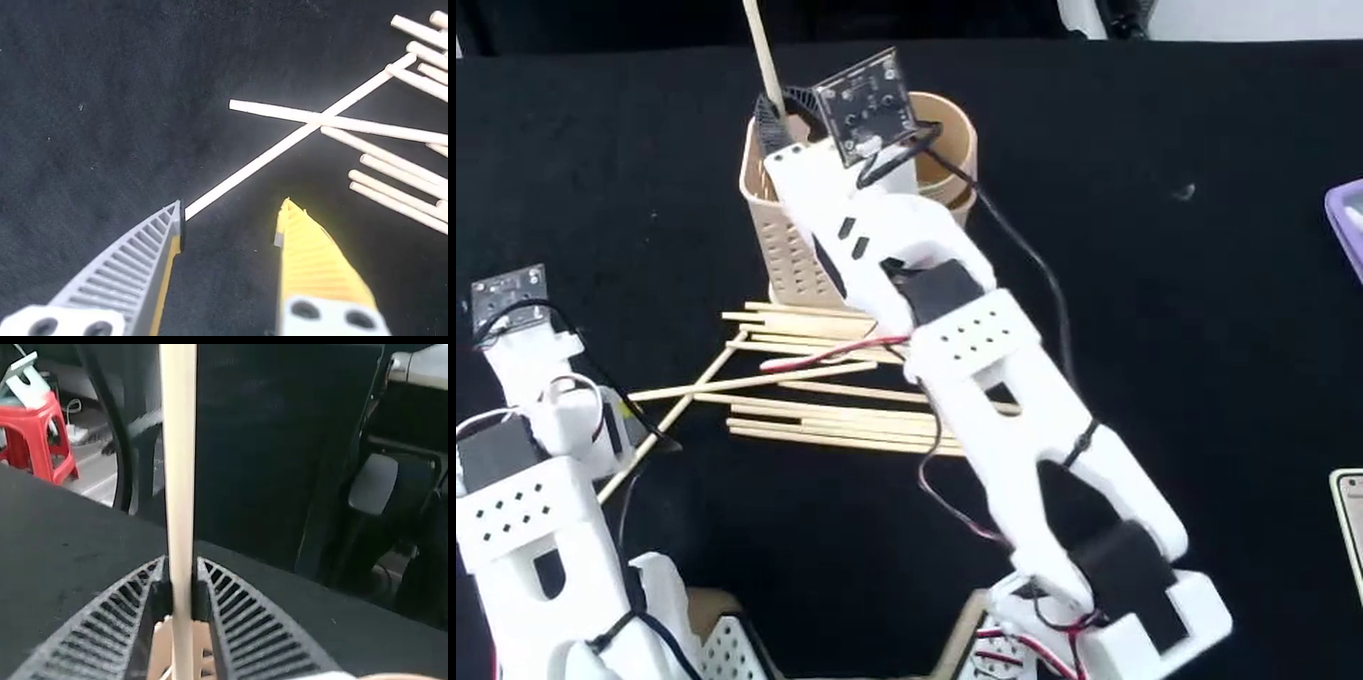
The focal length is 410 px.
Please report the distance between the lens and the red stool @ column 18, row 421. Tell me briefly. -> The red stool @ column 18, row 421 lies at roughly 126.5 cm from the camera.
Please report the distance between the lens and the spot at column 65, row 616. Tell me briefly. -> The spot at column 65, row 616 lies at roughly 34.8 cm from the camera.
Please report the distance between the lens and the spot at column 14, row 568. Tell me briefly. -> The spot at column 14, row 568 lies at roughly 38.7 cm from the camera.
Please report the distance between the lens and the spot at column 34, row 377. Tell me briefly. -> The spot at column 34, row 377 lies at roughly 134.3 cm from the camera.
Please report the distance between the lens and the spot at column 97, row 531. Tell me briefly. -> The spot at column 97, row 531 lies at roughly 43.9 cm from the camera.
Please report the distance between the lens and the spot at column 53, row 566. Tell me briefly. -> The spot at column 53, row 566 lies at roughly 39.3 cm from the camera.
